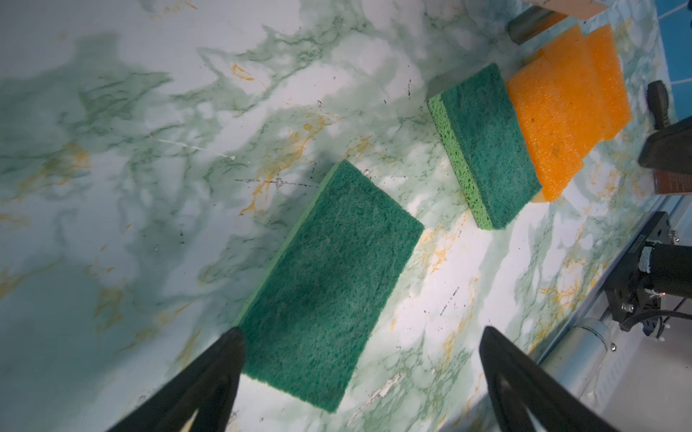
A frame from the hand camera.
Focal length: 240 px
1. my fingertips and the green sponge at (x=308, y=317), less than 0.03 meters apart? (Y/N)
N
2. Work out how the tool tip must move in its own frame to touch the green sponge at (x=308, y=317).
left: 0.028 meters, down: 0.026 meters, forward: 0.031 meters
